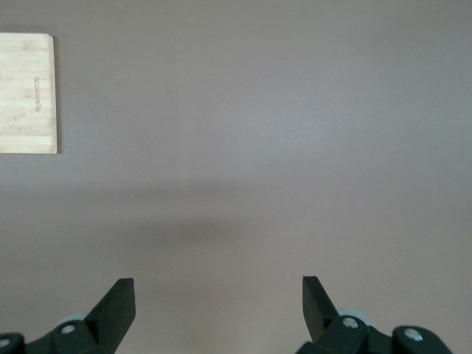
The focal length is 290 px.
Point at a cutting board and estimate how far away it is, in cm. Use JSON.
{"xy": [28, 130], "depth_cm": 58.1}
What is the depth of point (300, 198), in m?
0.60
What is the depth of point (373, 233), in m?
0.60
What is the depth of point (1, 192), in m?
0.61
